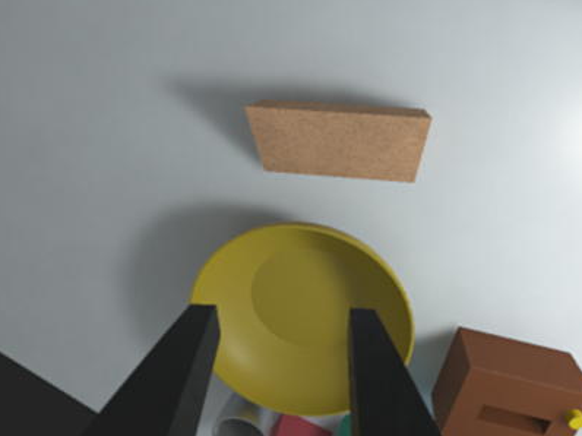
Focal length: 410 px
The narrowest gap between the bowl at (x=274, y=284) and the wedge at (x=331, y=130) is 53 mm.
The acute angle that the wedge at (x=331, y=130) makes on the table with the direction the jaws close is 1°.
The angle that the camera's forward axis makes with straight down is 24°.
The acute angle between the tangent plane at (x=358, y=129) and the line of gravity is 49°.
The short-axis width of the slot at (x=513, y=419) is 22 mm.
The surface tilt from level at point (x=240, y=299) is 31°.
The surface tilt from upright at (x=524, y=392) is 90°.
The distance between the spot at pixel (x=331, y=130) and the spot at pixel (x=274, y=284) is 208 mm.
